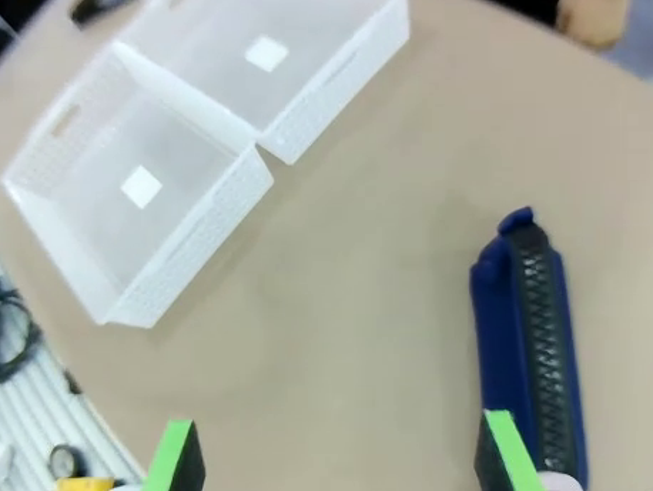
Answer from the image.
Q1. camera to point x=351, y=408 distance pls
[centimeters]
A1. 40.4 centimeters

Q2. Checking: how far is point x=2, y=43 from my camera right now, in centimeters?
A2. 269.7 centimeters

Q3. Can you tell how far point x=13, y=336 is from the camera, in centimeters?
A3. 72.8 centimeters

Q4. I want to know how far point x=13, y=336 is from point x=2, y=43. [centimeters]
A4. 290.9 centimeters

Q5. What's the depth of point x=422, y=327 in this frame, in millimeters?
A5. 412 millimeters

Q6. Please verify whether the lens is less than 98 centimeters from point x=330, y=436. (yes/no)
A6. Yes

